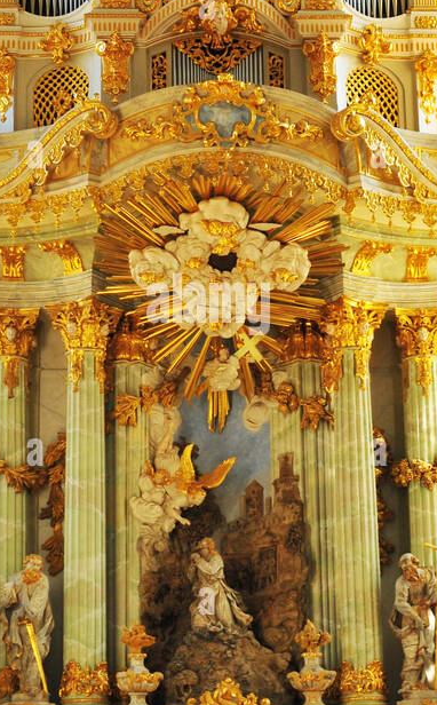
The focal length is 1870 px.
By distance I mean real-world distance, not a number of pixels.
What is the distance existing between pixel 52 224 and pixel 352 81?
4680 mm

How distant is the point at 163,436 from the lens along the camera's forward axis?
24.9m

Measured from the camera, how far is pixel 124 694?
2345cm

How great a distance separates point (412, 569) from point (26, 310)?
20.2 ft

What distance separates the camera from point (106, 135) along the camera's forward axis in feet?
79.7

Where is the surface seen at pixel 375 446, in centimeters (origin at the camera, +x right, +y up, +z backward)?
(211, -127, -2515)

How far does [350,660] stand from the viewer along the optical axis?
23622 mm

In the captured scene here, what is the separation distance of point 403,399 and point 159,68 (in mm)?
5565

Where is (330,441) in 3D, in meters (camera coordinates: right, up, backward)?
(1.47, -1.17, -24.68)

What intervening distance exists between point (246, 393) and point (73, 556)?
11.3 feet

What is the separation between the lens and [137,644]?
2334cm

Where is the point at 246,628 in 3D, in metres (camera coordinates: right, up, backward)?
(0.36, -3.55, -24.01)

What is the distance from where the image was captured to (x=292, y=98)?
24.2 m

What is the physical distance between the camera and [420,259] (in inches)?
996

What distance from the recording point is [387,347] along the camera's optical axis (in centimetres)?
2597

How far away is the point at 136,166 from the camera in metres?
23.9

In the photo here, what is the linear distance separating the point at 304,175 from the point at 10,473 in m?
5.46

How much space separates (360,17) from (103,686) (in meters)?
9.85
